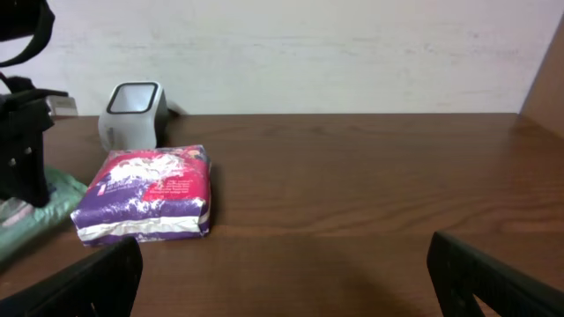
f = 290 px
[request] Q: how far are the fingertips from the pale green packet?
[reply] 341 millimetres.
